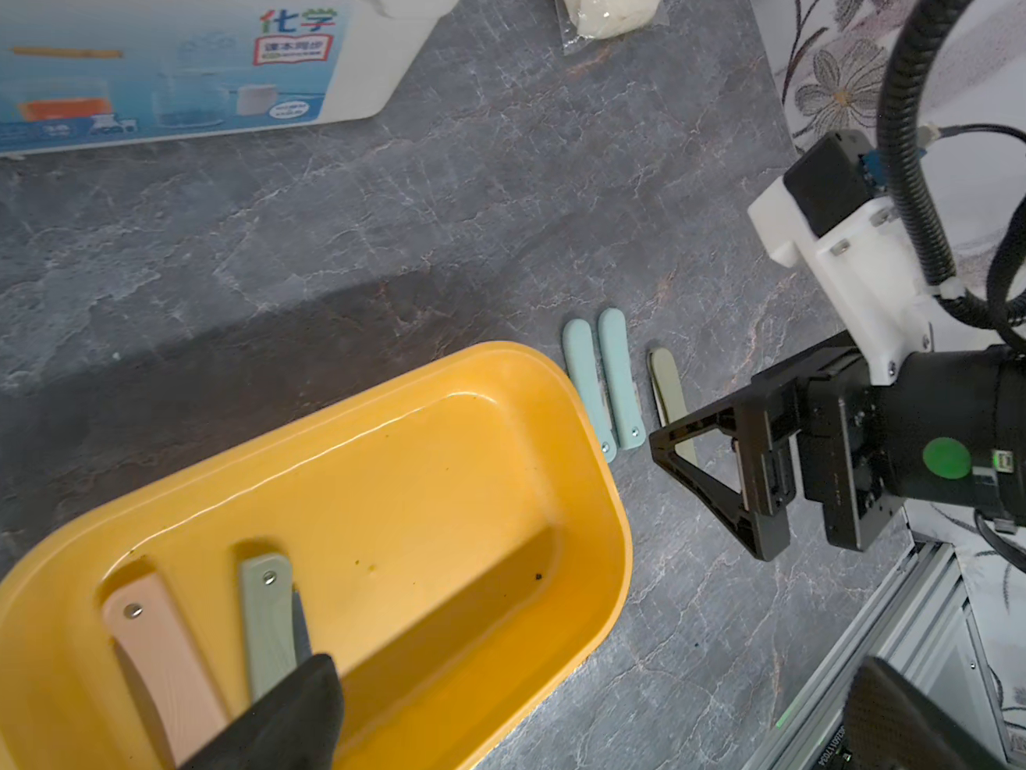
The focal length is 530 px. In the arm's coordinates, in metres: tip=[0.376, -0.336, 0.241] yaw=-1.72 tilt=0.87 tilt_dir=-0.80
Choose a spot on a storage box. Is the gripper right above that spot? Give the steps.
Storage box: at (11, 40)
Spot straight below the gripper: (336, 563)
Error right in the image ~ -0.121 m
Error up in the image ~ 0.159 m
Image right, in the arm's axes = (cos(yaw), sin(yaw)) = (cos(-1.72), sin(-1.72)) = (-0.149, -0.989)
Image up, in the arm's axes = (-sin(yaw), cos(yaw)) = (0.989, -0.149)
Move = error right * image right + error up * image up = -0.121 * (-0.149, -0.989) + 0.159 * (0.989, -0.149) = (0.175, 0.096) m
Goal = tip + move = (0.376, -0.336) + (0.175, 0.096) = (0.551, -0.240) m
Length of the move = sqrt(0.175**2 + 0.096**2) = 0.200 m
Lined up (within 0.02 m)? 0.200 >= 0.02, so no
